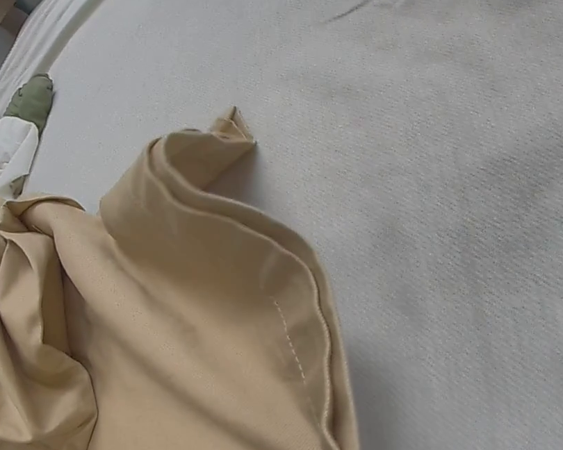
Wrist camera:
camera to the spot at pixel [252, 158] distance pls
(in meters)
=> 0.171 m.
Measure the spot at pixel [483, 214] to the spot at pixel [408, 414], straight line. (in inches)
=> 2.7 in.
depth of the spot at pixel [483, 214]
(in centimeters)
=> 10.4 cm.
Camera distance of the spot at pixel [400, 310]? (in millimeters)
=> 109 mm.
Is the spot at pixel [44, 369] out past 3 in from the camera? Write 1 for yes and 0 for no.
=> 1
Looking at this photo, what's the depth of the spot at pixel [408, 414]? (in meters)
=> 0.095 m.
